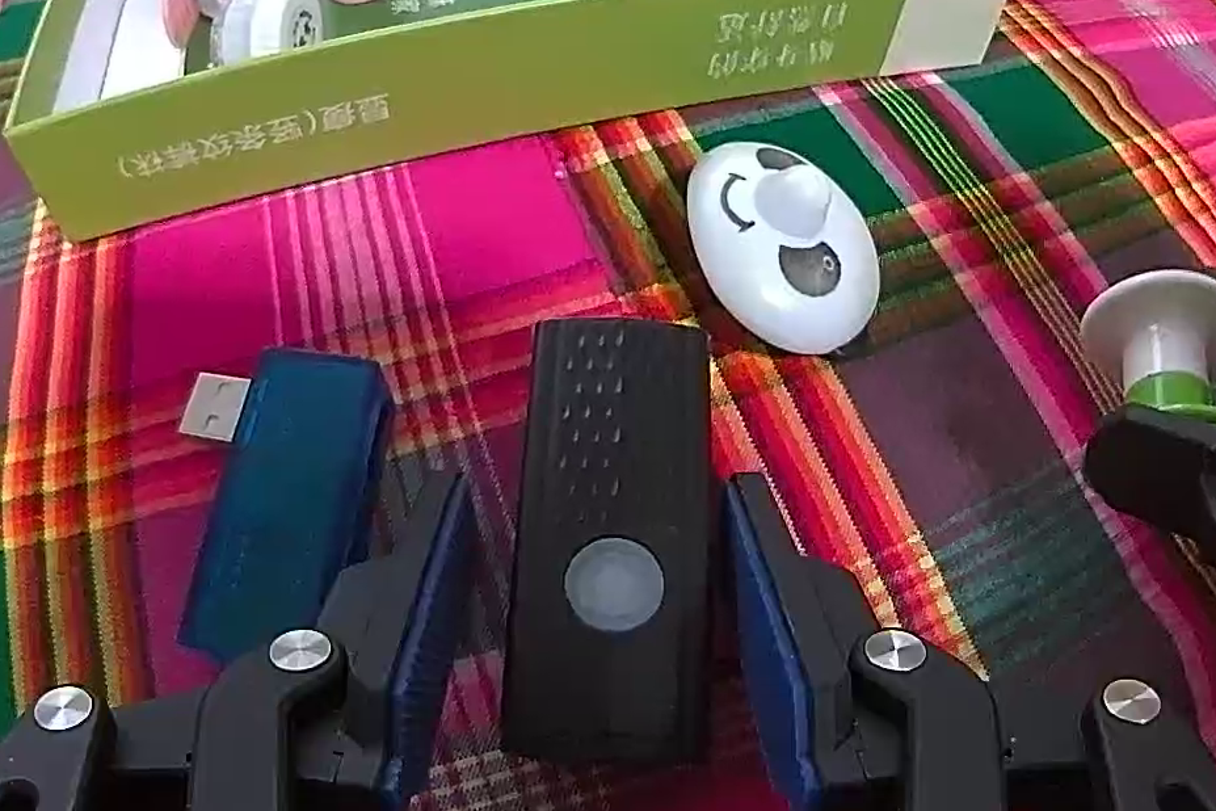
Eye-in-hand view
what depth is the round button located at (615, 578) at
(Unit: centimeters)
10.3 centimeters.
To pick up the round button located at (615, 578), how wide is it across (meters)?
0.013 meters.
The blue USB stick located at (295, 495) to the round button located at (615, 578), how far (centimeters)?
4.8 centimeters.
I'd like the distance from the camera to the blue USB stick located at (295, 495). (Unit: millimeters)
110 millimeters.
